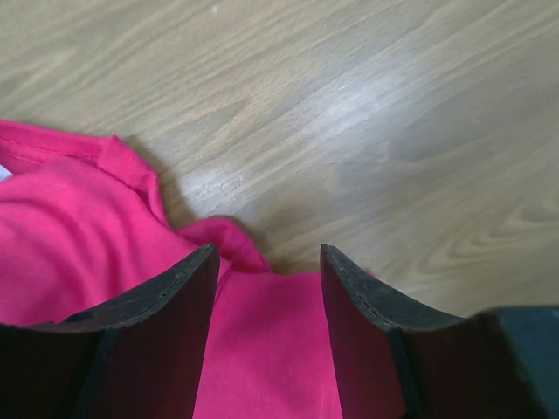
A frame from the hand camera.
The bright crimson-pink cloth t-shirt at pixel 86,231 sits 108 millimetres from the gripper's fingertips.
